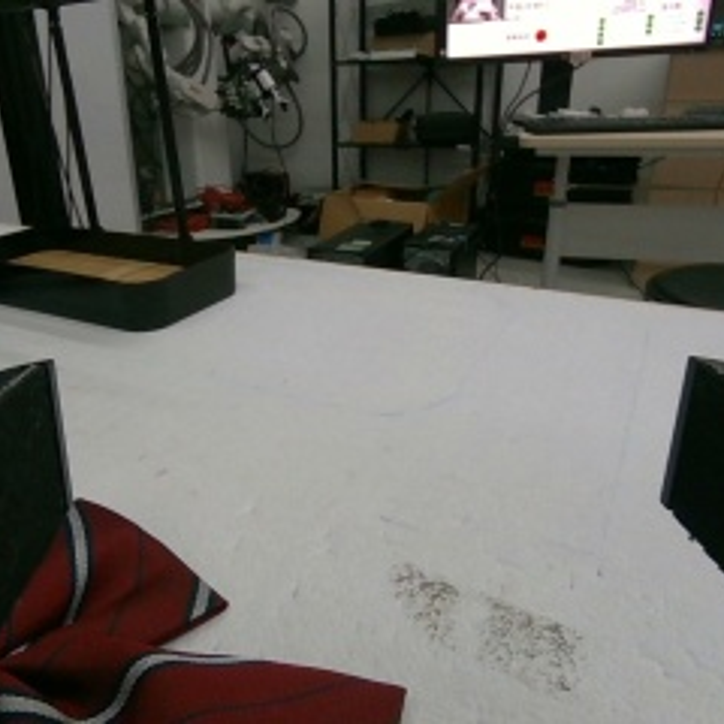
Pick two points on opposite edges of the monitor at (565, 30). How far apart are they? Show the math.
Physical size ~ 57.1 cm
Opposite edges: (444, 30), (704, 30)
Size in the image = 704 - 444 = 260 px
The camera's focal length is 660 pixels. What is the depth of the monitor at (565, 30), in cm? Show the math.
Distance = focal length * physical size / size in the image = 660 * 57.1 / 260 = 144.9 cm
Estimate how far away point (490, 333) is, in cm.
35.8
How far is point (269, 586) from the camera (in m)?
0.189
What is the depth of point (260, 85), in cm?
295.8
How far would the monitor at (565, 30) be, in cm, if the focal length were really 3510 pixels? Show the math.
Distance = focal length * physical size / size in the image = 3510 * 57.1 / 260 = 770.9 cm
